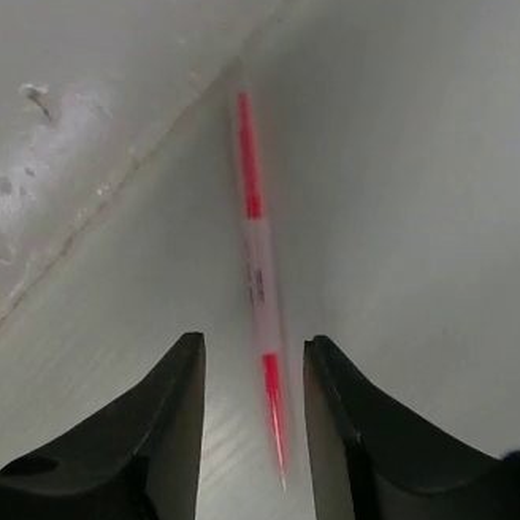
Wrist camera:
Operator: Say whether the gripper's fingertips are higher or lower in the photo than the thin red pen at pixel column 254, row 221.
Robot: lower
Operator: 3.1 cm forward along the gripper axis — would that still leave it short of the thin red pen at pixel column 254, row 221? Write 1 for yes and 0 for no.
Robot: 1
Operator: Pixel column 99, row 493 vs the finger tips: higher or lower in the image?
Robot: lower
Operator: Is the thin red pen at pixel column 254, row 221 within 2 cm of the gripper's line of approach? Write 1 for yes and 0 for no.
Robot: 0
